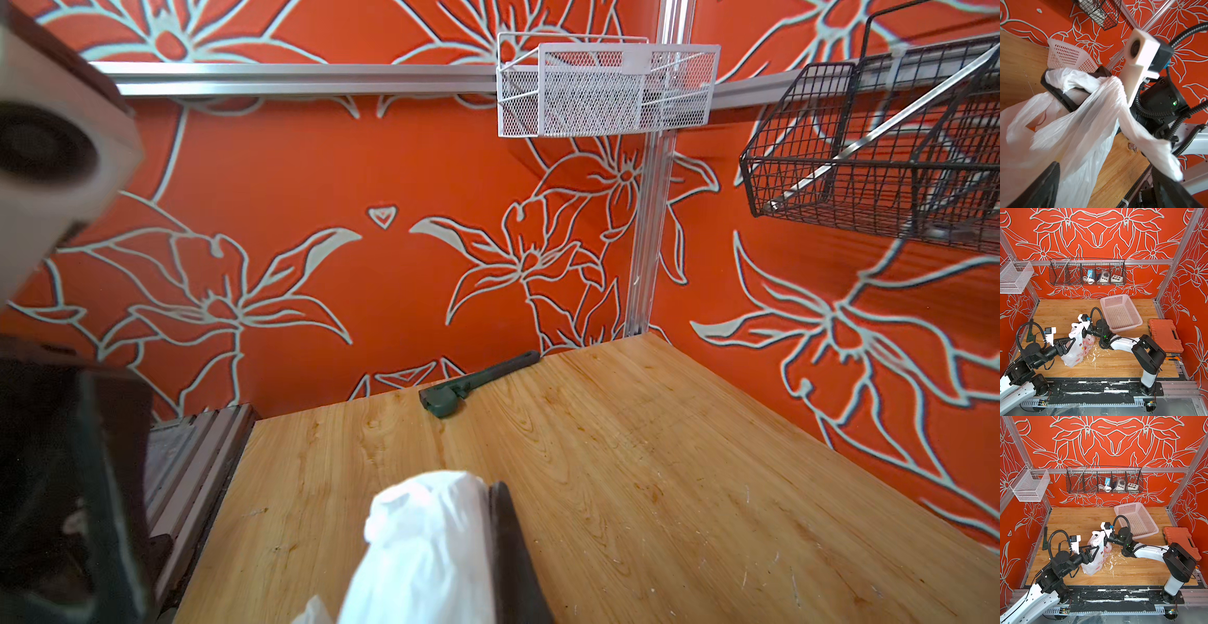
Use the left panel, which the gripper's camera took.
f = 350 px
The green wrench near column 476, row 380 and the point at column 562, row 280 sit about 25.4 cm from each other.
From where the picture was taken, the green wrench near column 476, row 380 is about 57.5 cm away.
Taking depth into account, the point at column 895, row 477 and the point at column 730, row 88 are 48.6 cm apart.
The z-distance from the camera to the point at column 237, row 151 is 45.9 cm.
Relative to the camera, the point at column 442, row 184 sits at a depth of 55.7 cm.
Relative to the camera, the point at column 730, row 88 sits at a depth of 48.6 cm.
